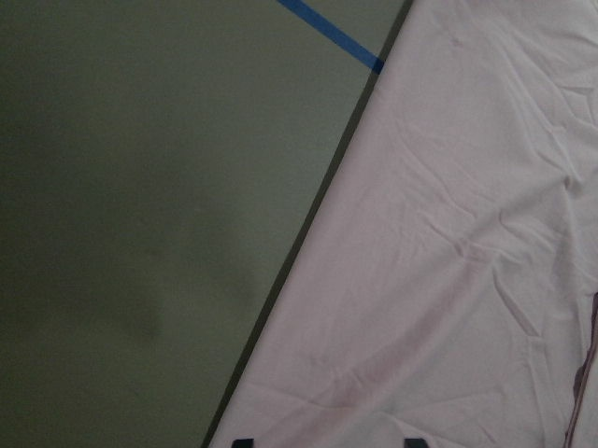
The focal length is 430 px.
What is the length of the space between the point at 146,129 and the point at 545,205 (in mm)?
281

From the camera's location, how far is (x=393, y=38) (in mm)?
280

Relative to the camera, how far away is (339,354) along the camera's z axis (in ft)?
0.807

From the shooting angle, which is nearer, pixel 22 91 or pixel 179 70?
pixel 22 91

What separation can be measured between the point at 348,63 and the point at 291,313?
15.3 cm

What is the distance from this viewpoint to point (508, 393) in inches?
11.55

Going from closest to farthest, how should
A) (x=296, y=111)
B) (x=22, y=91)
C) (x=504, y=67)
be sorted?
(x=22, y=91), (x=296, y=111), (x=504, y=67)

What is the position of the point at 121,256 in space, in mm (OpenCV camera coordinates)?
(-85, 14, 207)

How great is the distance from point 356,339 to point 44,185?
17.9cm

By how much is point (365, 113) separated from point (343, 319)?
12.5 cm

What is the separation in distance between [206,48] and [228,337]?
6.03 inches

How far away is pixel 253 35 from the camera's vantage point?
0.798 feet

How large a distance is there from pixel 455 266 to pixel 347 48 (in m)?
0.155

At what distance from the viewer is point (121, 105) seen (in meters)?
0.213

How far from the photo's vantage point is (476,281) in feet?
0.950

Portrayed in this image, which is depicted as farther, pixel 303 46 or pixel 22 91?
pixel 303 46

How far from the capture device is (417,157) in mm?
278

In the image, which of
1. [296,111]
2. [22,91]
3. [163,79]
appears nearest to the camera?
[22,91]

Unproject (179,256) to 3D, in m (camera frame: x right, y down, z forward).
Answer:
(-0.060, 0.015, 0.217)

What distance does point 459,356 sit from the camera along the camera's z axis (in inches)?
11.00

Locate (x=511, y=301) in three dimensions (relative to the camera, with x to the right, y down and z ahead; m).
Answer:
(0.147, 0.052, 0.301)

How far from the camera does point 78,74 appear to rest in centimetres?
20.6
